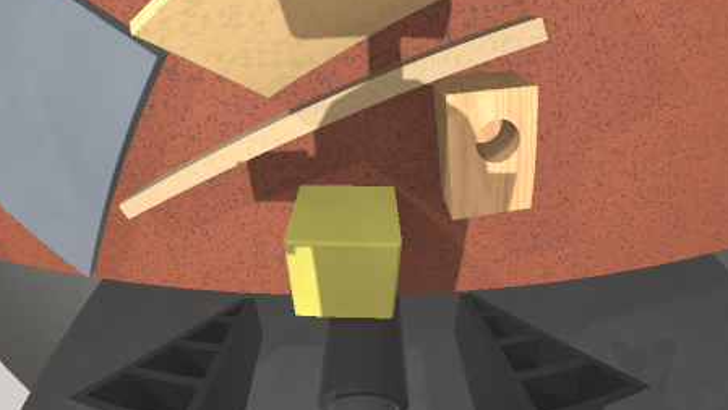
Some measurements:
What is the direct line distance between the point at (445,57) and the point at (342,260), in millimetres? 100 millimeters.
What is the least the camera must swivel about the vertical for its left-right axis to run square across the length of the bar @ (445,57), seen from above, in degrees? 66°.
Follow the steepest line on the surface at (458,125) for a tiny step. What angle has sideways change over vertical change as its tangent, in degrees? 89°.
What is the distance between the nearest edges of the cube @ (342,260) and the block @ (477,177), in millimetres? 26 millimeters.
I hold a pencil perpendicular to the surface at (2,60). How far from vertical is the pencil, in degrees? 0°.
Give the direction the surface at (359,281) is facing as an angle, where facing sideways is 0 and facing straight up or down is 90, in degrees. 90°.
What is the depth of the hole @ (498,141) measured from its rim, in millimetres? 23 millimeters.
